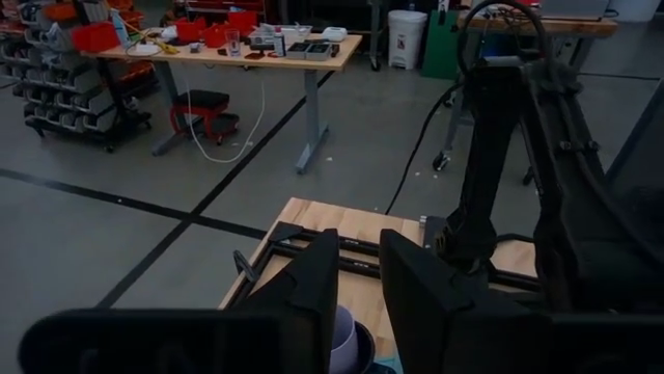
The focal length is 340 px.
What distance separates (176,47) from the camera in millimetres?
2433

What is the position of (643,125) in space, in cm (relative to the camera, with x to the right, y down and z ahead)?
(112.6, -23.8, 121.0)

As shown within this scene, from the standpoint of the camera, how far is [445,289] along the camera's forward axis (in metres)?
0.066

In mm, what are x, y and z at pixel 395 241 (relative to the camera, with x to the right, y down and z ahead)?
(17, 14, 94)

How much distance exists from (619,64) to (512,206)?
357.1 centimetres

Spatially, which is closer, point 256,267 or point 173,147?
point 256,267

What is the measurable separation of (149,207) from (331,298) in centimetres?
254.0

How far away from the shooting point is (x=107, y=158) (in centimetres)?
280.6

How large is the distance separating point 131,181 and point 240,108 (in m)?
1.424

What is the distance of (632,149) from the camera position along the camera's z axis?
4.098 ft

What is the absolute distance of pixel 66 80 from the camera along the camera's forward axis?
264.9 centimetres

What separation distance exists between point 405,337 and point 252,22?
2974 millimetres

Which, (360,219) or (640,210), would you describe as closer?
(360,219)

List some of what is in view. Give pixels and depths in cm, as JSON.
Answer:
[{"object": "white trash bin", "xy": [407, 37], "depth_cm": 445.8}, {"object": "workbench", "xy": [280, 61], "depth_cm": 213.7}]

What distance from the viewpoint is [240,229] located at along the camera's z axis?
2.108 meters

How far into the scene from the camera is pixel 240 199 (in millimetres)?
2344

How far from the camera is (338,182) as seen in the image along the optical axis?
2491 millimetres

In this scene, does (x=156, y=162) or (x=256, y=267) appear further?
(x=156, y=162)
